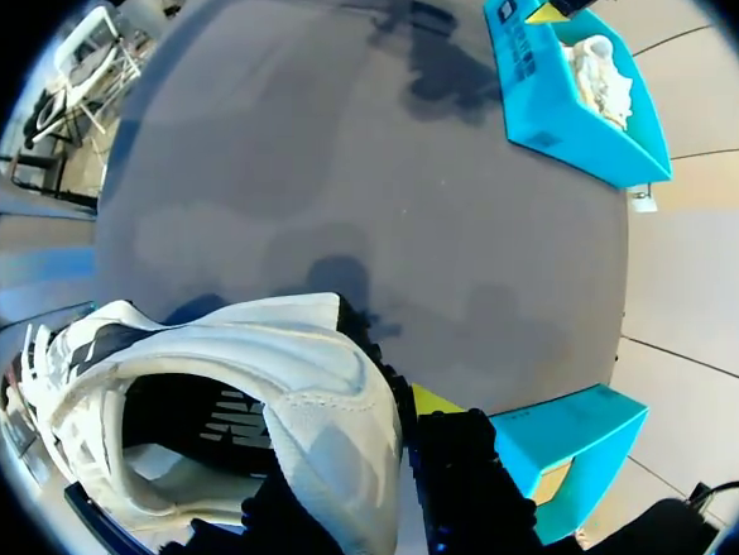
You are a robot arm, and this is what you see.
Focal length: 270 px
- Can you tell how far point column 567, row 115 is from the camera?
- 19.5 cm
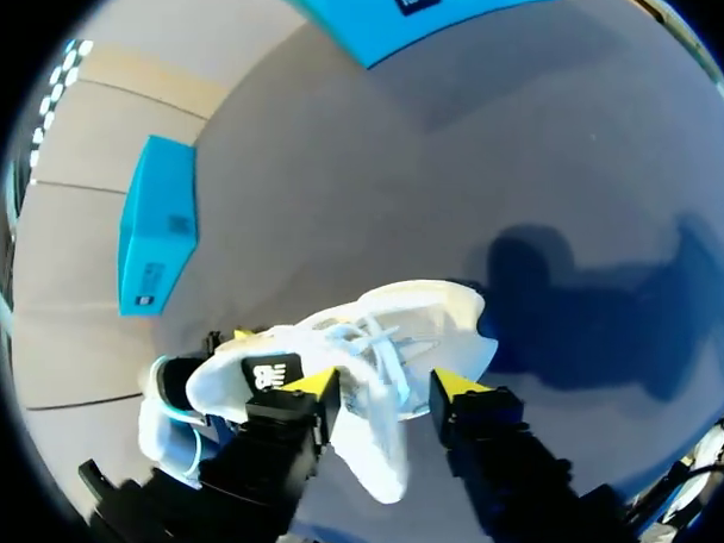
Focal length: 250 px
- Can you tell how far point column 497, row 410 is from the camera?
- 6.7 cm
